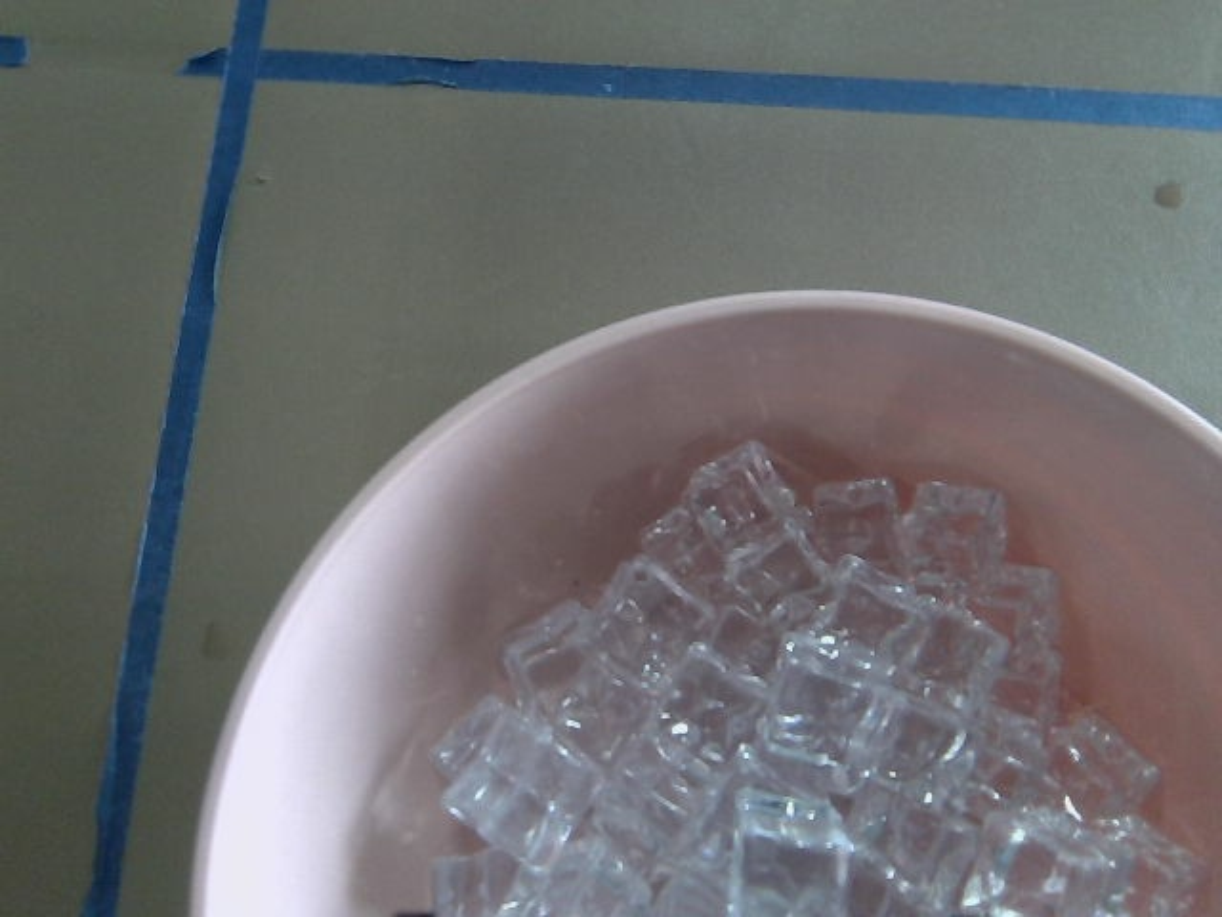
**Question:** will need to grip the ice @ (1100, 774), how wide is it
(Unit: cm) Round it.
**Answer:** 2 centimeters

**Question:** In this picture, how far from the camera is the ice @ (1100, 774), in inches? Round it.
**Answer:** 8 inches

